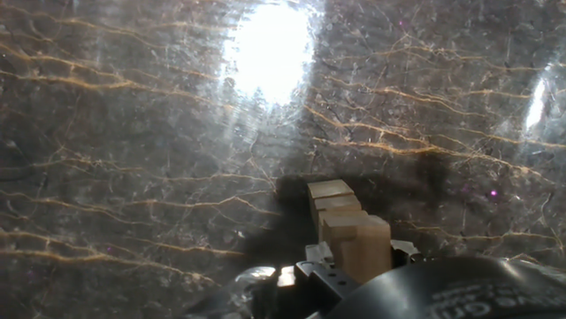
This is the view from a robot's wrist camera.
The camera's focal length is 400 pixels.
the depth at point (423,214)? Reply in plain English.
I'd estimate 13.6 inches.
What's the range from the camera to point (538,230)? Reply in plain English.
Somewhere near 13.8 inches.
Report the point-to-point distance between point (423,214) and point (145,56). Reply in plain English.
About 10.5 inches.
